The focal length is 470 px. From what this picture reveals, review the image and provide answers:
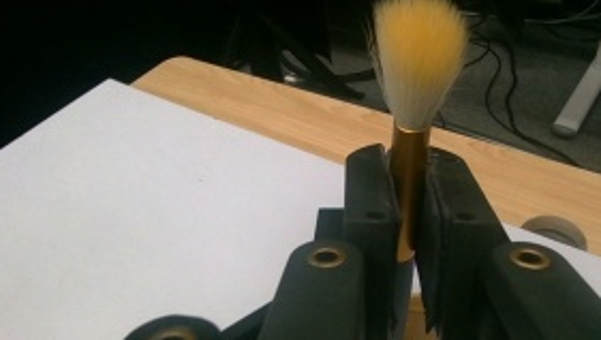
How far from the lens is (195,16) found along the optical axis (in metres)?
1.43

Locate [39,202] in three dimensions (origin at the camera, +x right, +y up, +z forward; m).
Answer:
(-0.244, -0.030, 0.472)

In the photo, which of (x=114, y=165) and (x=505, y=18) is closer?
(x=114, y=165)

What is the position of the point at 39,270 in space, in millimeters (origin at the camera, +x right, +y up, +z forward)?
(-211, -82, 407)

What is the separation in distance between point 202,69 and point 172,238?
11.76 inches

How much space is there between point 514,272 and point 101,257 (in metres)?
0.39

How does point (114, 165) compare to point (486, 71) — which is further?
point (486, 71)

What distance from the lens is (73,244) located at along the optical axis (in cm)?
42.0

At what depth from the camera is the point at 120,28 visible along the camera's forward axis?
1.22 metres

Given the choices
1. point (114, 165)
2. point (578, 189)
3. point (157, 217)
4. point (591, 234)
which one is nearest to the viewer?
point (591, 234)

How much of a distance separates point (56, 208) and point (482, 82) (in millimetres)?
1428

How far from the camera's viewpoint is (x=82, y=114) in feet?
1.88

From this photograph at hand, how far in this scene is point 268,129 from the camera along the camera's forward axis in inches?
19.93

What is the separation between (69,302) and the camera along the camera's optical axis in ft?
1.23

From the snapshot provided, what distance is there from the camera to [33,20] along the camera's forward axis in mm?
1051

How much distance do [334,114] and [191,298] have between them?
0.800 ft

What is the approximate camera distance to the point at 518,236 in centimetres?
31.4
